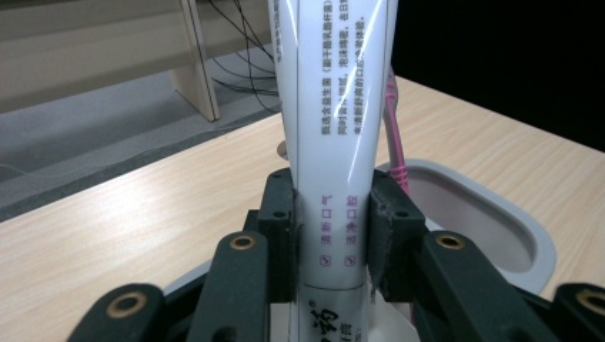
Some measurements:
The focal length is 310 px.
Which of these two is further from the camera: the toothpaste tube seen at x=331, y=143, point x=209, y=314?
The toothpaste tube seen at x=331, y=143
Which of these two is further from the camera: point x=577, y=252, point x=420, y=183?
Point x=577, y=252
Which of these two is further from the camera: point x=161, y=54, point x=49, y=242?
Point x=161, y=54
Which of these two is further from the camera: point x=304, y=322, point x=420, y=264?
Point x=304, y=322
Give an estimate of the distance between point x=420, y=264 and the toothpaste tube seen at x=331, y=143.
37 mm
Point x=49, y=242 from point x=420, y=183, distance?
300 mm
